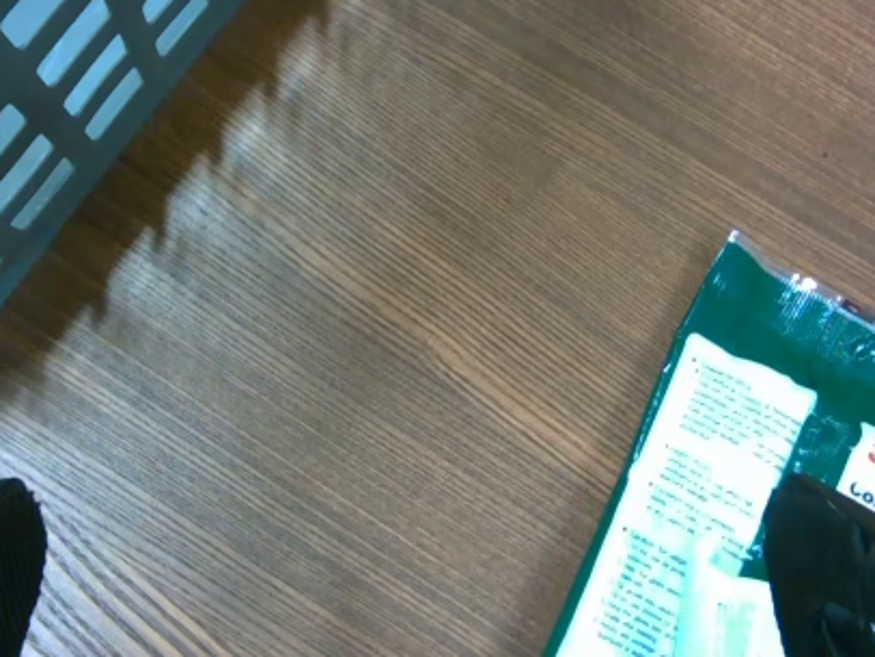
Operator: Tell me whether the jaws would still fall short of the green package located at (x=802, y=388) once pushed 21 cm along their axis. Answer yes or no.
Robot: No.
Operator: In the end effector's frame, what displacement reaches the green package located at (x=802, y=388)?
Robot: Right by 6 in, down by 3 in, forward by 6 in.
